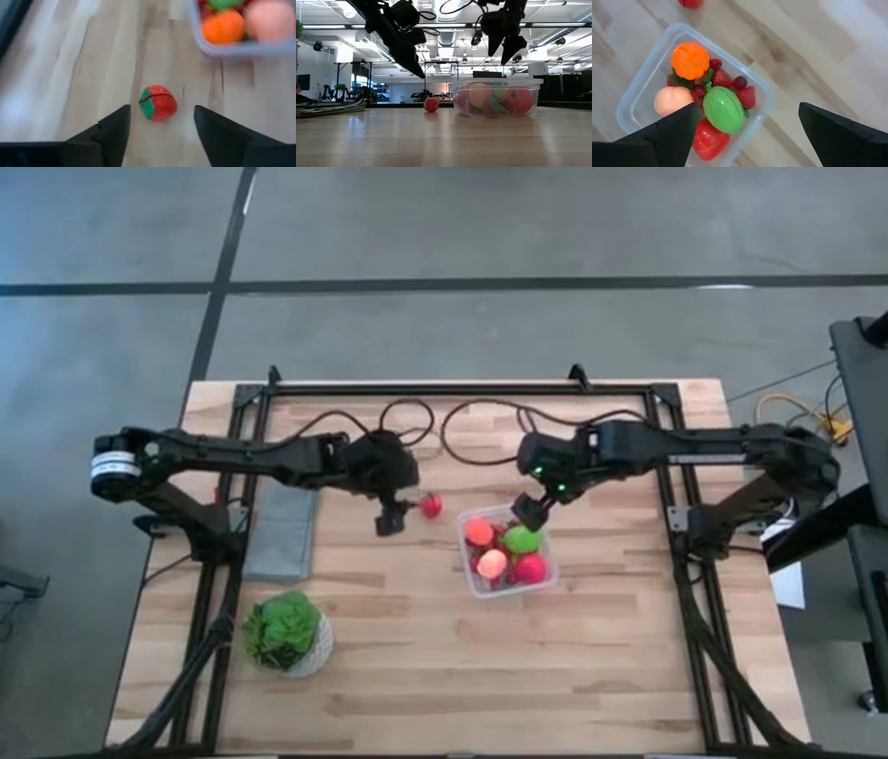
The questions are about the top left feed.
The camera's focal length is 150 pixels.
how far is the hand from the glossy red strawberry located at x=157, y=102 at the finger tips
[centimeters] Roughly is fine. 7 centimeters, roughly.
